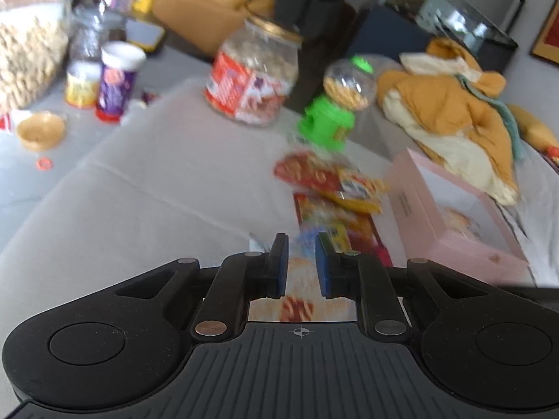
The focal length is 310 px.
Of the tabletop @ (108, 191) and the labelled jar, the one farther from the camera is the labelled jar.
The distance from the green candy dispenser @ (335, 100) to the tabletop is 34.7 cm.
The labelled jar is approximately 11.7 cm in width.
